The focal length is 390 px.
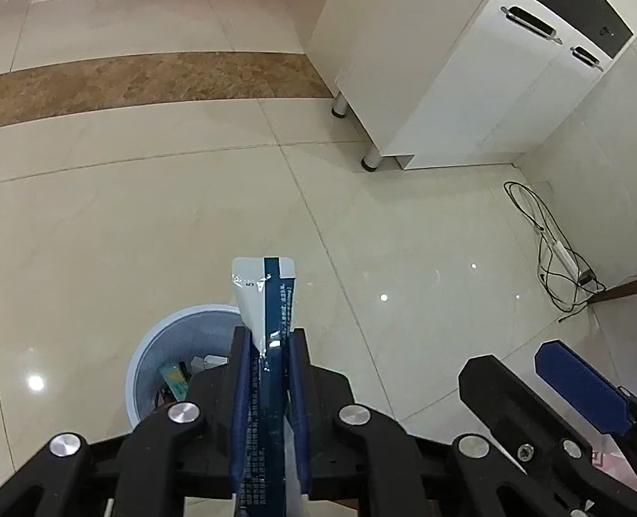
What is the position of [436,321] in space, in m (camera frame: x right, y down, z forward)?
(0.308, 0.164, 0.966)

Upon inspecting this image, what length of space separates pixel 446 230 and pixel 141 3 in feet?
4.698

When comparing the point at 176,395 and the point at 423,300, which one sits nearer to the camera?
the point at 176,395

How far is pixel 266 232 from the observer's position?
888mm

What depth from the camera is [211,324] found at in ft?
1.773

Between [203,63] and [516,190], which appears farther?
[516,190]

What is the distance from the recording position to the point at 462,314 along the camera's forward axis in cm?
101.5

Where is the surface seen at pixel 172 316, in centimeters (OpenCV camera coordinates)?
(-19.0, 7.8, 48.1)

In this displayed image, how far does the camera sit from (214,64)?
1122 millimetres

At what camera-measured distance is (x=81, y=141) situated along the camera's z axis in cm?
80.2

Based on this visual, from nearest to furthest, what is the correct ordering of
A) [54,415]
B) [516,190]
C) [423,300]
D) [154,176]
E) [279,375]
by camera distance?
[279,375]
[54,415]
[154,176]
[423,300]
[516,190]

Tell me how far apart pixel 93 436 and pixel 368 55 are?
1144 mm

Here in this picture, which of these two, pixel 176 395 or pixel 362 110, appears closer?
pixel 176 395

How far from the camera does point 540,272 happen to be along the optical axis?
1260 mm

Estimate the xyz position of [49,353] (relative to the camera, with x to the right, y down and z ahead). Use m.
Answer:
(-0.492, 0.185, 0.577)

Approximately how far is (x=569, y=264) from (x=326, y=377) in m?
1.618

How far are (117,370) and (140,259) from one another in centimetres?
23.9

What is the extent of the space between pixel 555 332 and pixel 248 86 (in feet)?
4.320

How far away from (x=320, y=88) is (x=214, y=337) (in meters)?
0.991

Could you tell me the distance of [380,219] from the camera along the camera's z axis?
105.2 cm

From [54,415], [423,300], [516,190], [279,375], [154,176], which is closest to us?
[279,375]

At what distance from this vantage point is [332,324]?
0.846 meters

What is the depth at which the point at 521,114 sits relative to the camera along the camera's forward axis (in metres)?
1.117
